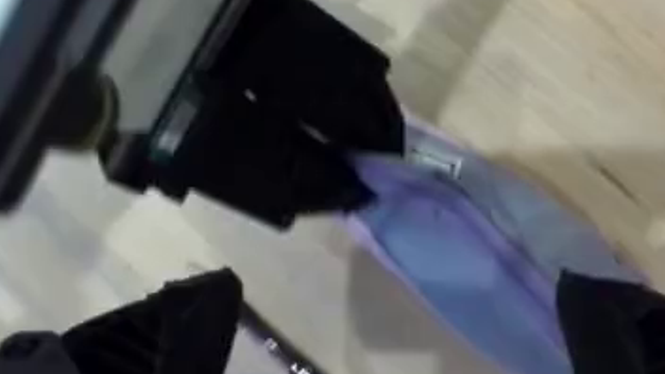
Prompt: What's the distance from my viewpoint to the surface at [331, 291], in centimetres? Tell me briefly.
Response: Measured from the camera, the surface at [331, 291] is 40.9cm away.

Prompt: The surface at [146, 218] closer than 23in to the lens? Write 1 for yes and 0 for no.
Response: 1

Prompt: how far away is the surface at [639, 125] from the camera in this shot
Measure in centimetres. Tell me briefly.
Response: From the viewpoint of this photo, the surface at [639, 125] is 36.5cm away.

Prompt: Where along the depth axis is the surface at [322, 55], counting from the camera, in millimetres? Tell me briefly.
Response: In this image, the depth of the surface at [322, 55] is roughly 272mm.

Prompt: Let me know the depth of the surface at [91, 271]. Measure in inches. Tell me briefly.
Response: Measured from the camera, the surface at [91, 271] is 17.6in away.

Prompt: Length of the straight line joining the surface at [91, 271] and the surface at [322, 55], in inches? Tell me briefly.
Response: The 3D distance between the surface at [91, 271] and the surface at [322, 55] comes to 9.9in.

